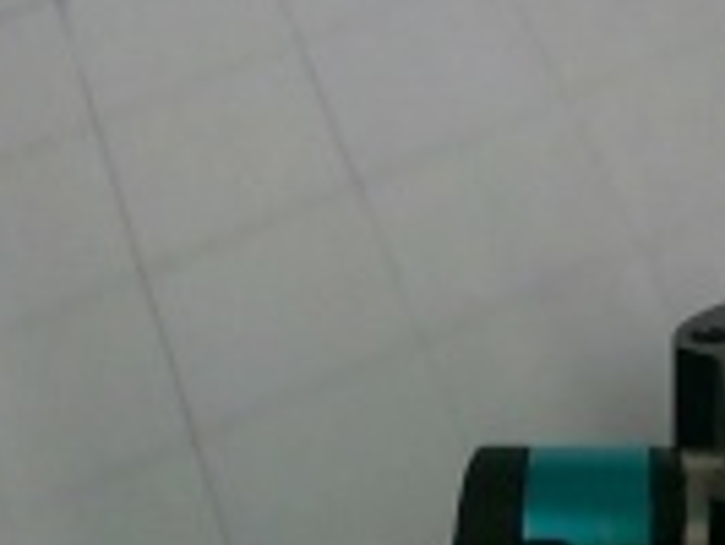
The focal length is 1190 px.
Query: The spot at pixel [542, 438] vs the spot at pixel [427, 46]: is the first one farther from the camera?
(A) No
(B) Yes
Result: (A) No
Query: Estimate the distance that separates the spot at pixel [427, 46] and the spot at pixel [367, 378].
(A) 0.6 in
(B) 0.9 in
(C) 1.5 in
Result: (C) 1.5 in
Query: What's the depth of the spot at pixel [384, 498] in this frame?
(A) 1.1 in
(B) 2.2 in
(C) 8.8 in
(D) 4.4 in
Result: (D) 4.4 in
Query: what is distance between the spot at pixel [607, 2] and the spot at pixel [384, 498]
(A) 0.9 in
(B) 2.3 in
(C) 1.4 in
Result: (B) 2.3 in
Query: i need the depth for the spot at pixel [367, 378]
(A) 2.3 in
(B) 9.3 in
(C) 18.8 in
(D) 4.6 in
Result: (D) 4.6 in
